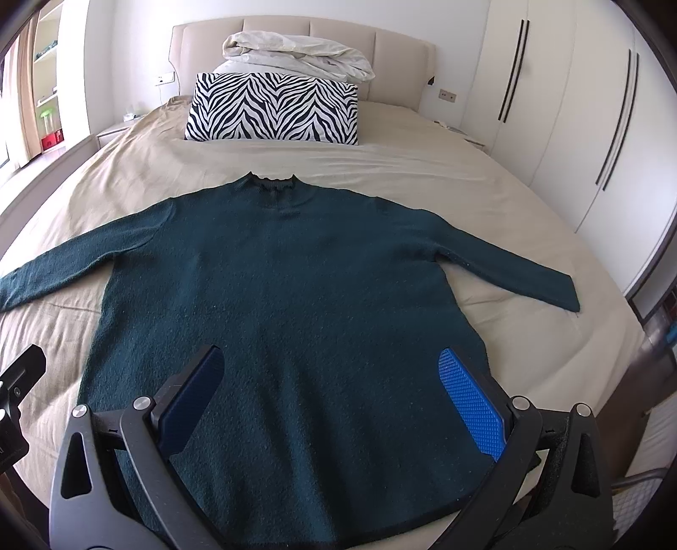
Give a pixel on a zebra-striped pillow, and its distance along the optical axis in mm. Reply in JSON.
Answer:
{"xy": [273, 112], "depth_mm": 718}

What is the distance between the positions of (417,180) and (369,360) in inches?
20.28

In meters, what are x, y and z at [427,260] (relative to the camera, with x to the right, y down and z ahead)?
(0.150, -0.020, 0.383)

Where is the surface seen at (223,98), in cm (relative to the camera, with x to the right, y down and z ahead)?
(-35.5, -58.2, 67.6)

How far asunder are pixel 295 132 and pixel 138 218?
562 mm

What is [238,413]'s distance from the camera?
205mm

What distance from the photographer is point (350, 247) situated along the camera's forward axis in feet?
1.266

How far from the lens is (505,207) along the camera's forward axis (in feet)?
2.001

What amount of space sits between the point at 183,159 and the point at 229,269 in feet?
1.555

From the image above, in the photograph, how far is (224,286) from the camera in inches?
12.15

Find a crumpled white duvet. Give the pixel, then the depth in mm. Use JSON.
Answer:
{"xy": [295, 55], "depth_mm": 744}

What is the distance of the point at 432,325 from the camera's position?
0.298 m

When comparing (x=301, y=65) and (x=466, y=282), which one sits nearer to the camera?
(x=466, y=282)

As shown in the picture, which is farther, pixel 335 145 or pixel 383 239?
pixel 335 145

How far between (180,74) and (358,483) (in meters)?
2.233

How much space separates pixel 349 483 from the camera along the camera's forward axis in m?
0.171

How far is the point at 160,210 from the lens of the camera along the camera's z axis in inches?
15.53

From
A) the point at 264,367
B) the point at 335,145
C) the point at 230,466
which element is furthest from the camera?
the point at 335,145

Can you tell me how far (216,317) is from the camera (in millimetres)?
275
